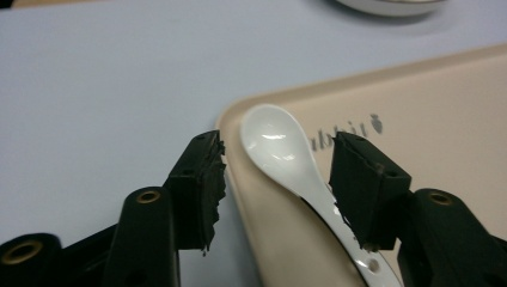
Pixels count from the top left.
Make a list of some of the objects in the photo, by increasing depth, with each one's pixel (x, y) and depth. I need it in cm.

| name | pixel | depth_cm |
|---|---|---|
| white ceramic spoon | [273, 139] | 18.2 |
| beige tray | [444, 120] | 21.0 |

